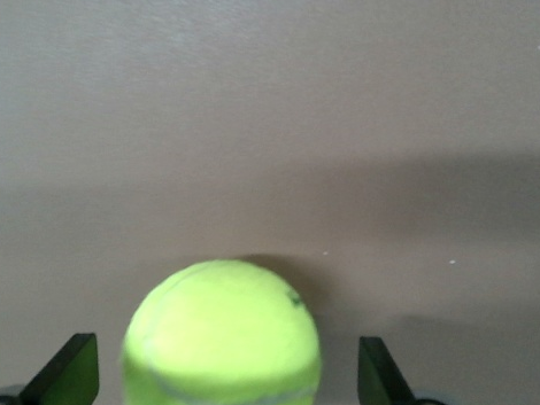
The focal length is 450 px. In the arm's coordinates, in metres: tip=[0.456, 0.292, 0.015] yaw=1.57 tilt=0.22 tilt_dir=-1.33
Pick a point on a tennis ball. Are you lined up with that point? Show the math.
Tennis ball: pixel (222, 359)
Spot straight below the gripper: (232, 347)
Offset right in the picture ≈ 0.005 m (measured parallel to the ground, though from here the point appears left of the landing spot)
Offset up in the picture ≈ 0.013 m (measured parallel to the ground, though from here the point appears below the landing spot)
Picture right, in the arm's axes = (cos(yaw), sin(yaw)) = (cos(1.57), sin(1.57)) = (0.001, 1.000)
Picture up, in the arm's axes = (-sin(yaw), cos(yaw)) = (-1.000, 0.001)
Move = offset right · picture right + offset up · picture up = 0.005 · (0.001, 1.000) + 0.013 · (-1.000, 0.001) = (-0.013, 0.005) m
Target = tip + move = (0.456, 0.292) + (-0.013, 0.005) = (0.443, 0.297) m
Length of the move = √((-0.013)² + 0.005²) = 0.014 m
Lined up (within 0.02 m)? 0.014 < 0.02, so yes
